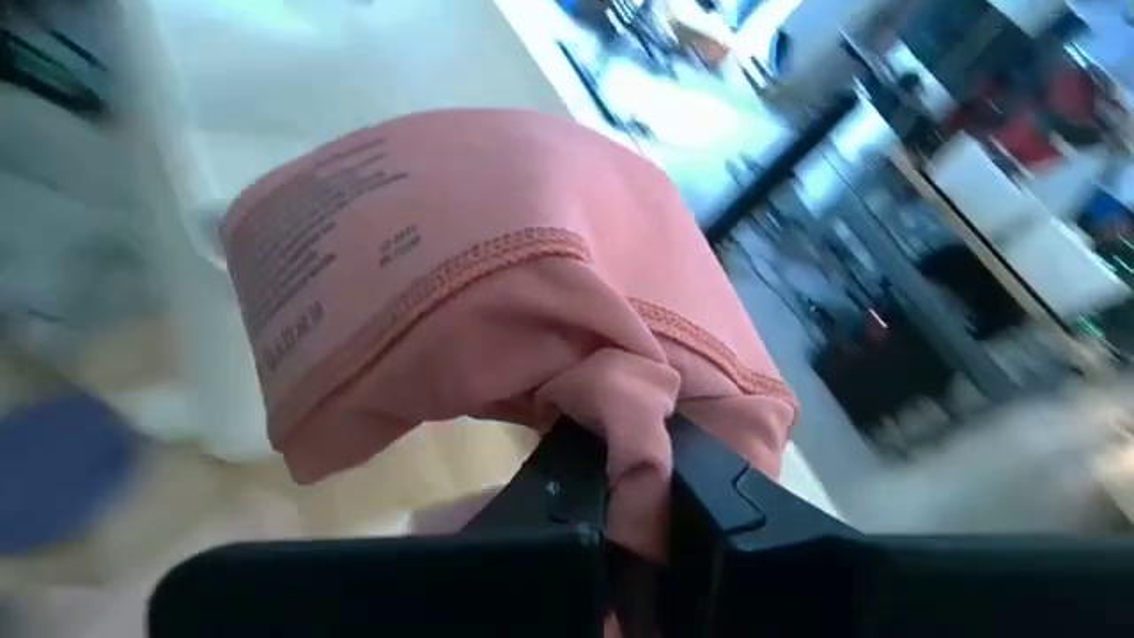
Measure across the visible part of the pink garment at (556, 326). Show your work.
Physical size: about 11.7 cm
Endpoints: (229, 256), (776, 374)
Size in pixels = sqrt((776 - 229)^2 + (374 - 256)^2) = 560 px
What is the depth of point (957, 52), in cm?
316.4
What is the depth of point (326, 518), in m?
0.406
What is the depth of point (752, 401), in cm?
10.5
